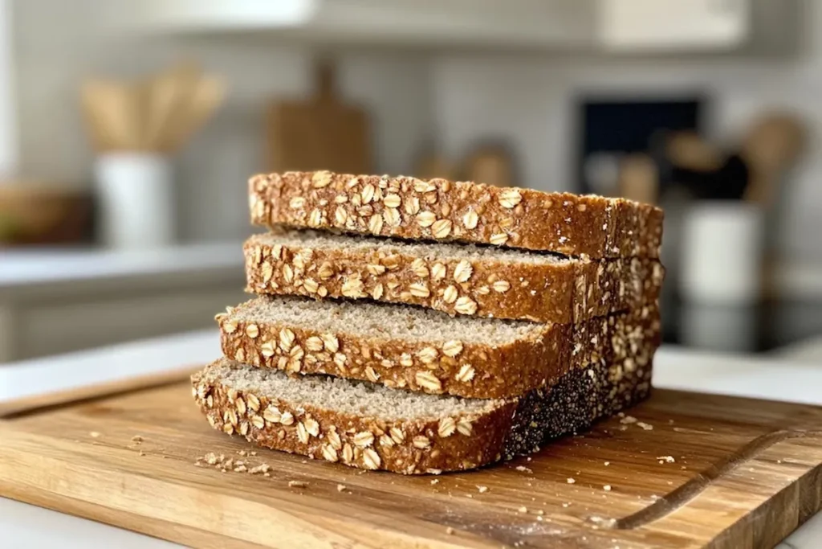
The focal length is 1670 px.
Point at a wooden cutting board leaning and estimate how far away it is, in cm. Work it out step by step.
Position in the image: (319, 132)
Edges: (266, 128), (369, 136)
Span in the image = sqrt((369 - 266)^2 + (136 - 128)^2) = 103 px
Actual span: about 20.3 cm
Depth = focal length * actual span / span in the image = 1670 * 20.3 / 103 = 329.1 cm
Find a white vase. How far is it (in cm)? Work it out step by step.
Position in the image: (135, 200)
Edges: (127, 152), (144, 247)
Span in the image = sqrt((144 - 127)^2 + (247 - 152)^2) = 97 px
Actual span: about 16.9 cm
Depth = focal length * actual span / span in the image = 1670 * 16.9 / 97 = 291.0 cm
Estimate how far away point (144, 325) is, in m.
2.580
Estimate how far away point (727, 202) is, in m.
2.960
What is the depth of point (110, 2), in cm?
296.5
